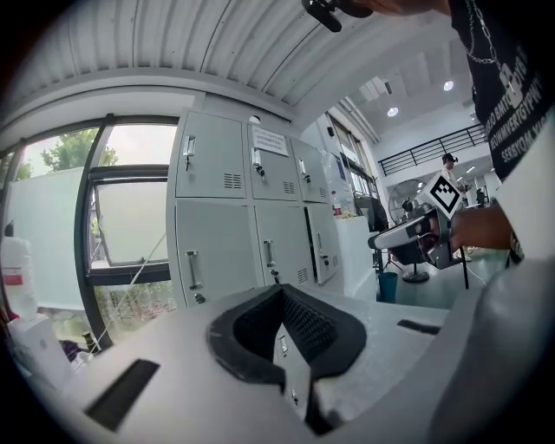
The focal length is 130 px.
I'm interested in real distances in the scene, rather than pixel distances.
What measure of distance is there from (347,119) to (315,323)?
5862 mm

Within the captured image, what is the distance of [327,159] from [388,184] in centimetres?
591.9

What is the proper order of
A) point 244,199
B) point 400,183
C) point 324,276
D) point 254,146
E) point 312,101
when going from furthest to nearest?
point 400,183, point 312,101, point 324,276, point 254,146, point 244,199

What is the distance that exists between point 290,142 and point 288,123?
3.812ft

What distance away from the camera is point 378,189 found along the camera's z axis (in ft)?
14.999

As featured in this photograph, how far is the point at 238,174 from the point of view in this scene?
518 mm

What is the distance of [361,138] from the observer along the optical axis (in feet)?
15.708

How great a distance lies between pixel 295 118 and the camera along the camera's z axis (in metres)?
1.499

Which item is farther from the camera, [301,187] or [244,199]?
[301,187]

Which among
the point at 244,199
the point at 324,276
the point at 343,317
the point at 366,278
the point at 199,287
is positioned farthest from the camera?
the point at 366,278

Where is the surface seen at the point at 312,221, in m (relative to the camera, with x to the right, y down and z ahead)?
(0.179, 0.001, 0.700)

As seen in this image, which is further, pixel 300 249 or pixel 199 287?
pixel 300 249

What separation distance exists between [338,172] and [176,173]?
52.55 inches

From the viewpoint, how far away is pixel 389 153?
460.4 cm

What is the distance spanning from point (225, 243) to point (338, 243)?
0.736m

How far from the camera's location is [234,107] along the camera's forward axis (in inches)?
42.98

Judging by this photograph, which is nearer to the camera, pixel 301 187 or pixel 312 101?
pixel 301 187

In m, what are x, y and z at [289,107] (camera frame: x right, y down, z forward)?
(0.128, -1.520, 1.430)

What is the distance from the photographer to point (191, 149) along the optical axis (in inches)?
16.39

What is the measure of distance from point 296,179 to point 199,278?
2.129ft

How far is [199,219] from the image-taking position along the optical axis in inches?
14.08

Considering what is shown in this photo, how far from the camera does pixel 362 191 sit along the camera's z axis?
3.510 meters

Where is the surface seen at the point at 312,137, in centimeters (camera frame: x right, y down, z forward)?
(52.0, -132.8, 183.3)
